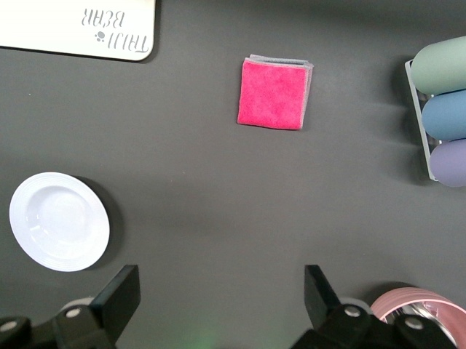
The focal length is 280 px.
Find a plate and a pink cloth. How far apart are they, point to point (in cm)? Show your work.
Plate: at (59, 218), depth ≈ 60.9 cm
Pink cloth: at (275, 83), depth ≈ 50.5 cm
Difference in the image plane ≈ 52.4 cm
Depth difference = 60.9 − 50.5 = 10.4 cm
Total distance = √(difference in the image plane² + depth difference²) = √(52.4² + 10.4²) = 53.4 cm
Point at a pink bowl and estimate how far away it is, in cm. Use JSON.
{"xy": [450, 314], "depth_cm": 52.7}
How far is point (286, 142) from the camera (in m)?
0.54
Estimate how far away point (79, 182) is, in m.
0.56
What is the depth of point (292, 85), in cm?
50.2
